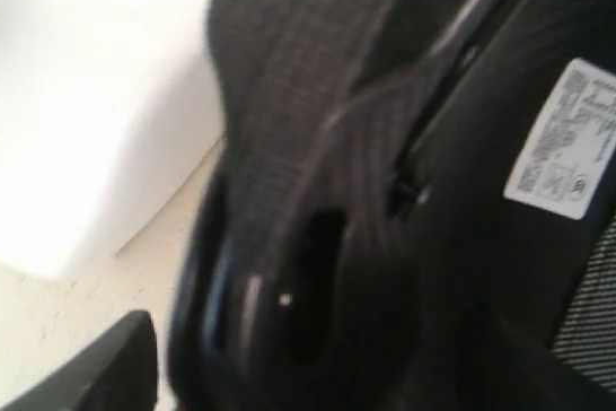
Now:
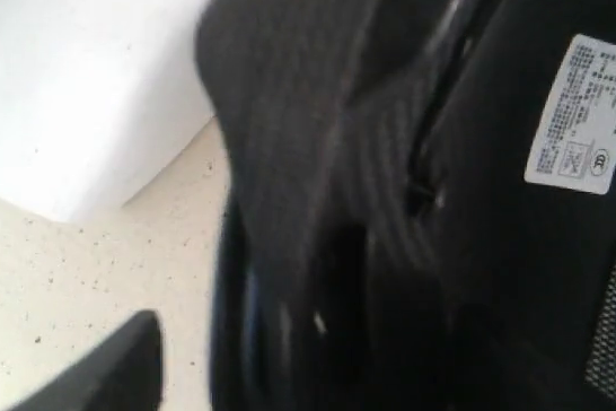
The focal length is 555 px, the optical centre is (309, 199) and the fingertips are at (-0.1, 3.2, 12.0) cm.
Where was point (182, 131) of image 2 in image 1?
[170, 178]
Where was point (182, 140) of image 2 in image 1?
[171, 187]
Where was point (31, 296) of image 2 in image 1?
[25, 350]
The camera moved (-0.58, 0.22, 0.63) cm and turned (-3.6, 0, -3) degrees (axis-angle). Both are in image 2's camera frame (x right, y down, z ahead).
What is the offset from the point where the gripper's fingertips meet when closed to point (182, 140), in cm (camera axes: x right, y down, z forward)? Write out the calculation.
In image 1: (171, 187)
Lens distortion: small, but the parallax is too slight for a reliable depth
Estimated depth ≈ 19.8 cm
Right of the camera = (x − centre x) × depth ÷ focal length = (182 − 309) × 19.8 ÷ 555 = -4.5 cm
Down from the camera = (y − centre y) × depth ÷ focal length = (140 − 199) × 19.8 ÷ 555 = -2.1 cm
From the fingertips = (right, down, depth) − fingertips = (-4.5, -2.1, 19.8) − (-0.1, 3.2, 12.0) = (-4.4, -5.3, 7.8) cm
Between the fingers? no
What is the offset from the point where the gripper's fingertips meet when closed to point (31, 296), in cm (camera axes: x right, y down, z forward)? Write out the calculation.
In image 1: (25, 350)
Lens distortion: small
With the camera's turn undone = (25, 350) rotated by (3.6, 0, 3) degrees = (22, 298)
Disparity in x = 22 − 31 = -9 px, too small to triangulate
Estimated depth ≈ 21.1 cm
Right of the camera = (x − centre x) × depth ÷ focal length = (31 − 309) × 21.1 ÷ 555 = -10.6 cm
Down from the camera = (y − centre y) × depth ÷ focal length = (296 − 199) × 21.1 ÷ 555 = 3.7 cm
From the fingertips = (right, down, depth) − fingertips = (-10.6, 3.7, 21.1) − (-0.1, 3.2, 12.0) = (-10.5, 0.5, 9.1) cm
Between the fingers? no
